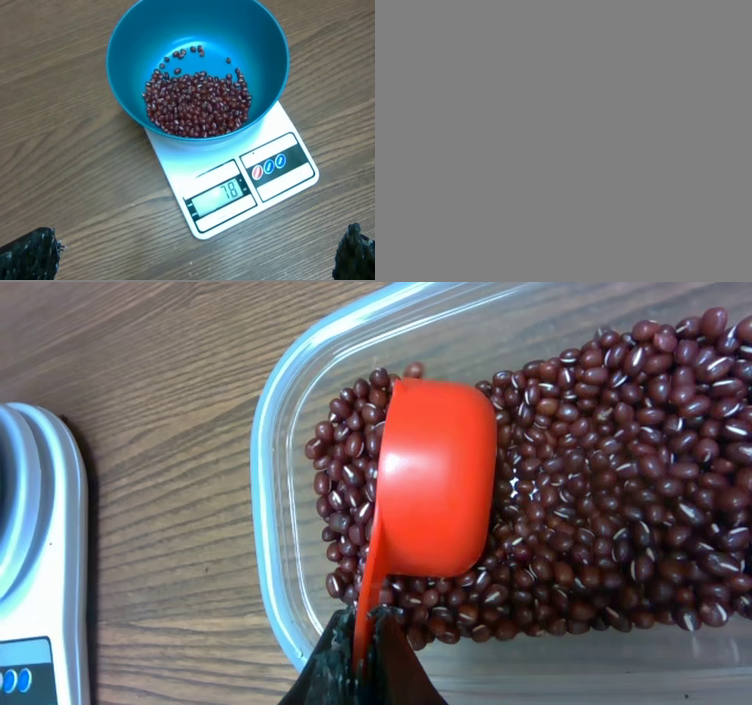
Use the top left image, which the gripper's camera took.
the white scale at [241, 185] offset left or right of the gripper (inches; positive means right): +1.7
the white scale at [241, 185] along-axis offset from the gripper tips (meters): 0.192
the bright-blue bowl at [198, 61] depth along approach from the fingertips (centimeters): 27.6
